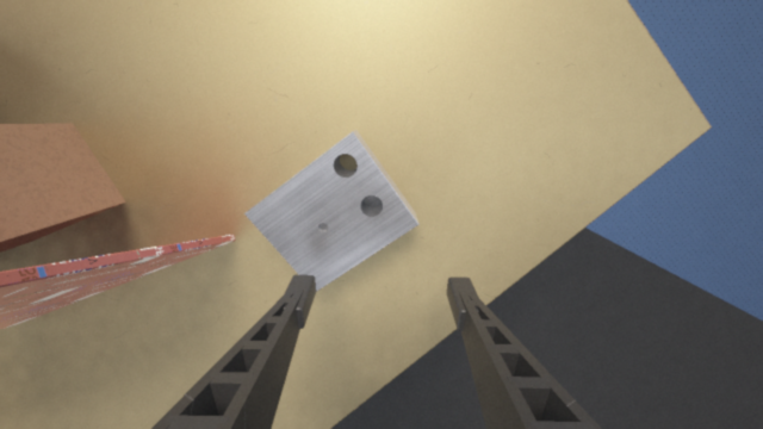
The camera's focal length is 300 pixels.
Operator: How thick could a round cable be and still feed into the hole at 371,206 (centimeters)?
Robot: 1.1
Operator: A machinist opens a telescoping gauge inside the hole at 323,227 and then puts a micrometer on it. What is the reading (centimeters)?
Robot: 0.5
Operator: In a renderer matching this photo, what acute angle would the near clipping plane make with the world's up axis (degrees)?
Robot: 72
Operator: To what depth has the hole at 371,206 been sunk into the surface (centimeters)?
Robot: 1.9
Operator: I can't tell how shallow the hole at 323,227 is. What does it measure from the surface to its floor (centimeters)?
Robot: 0.3
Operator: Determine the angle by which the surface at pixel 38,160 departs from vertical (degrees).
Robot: 0
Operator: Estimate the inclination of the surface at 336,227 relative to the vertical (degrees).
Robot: 90
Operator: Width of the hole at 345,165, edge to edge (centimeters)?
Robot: 1.2
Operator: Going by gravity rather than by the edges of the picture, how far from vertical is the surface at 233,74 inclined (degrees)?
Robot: 90
